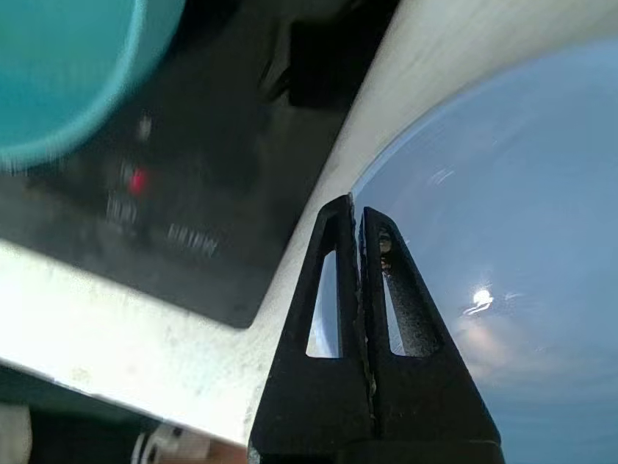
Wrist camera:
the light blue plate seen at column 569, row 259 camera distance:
19.2 cm
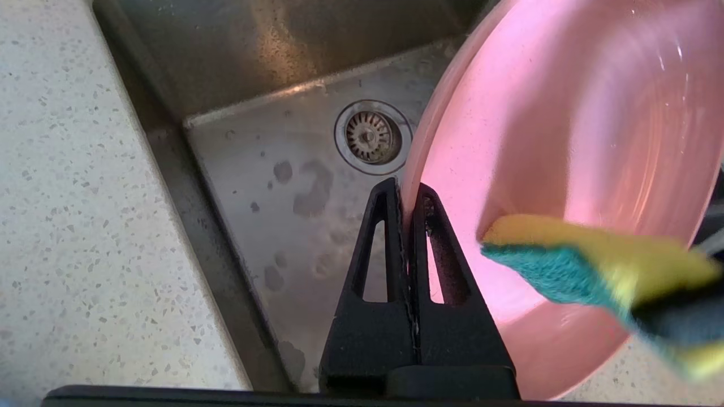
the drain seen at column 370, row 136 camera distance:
53.0 cm
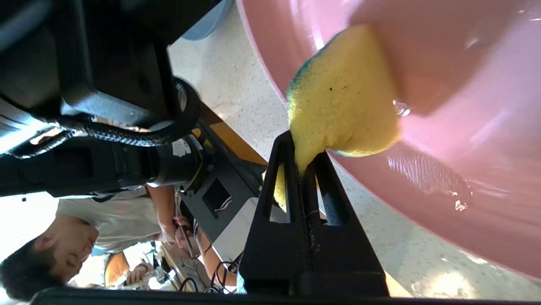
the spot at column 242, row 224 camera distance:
45.9 cm
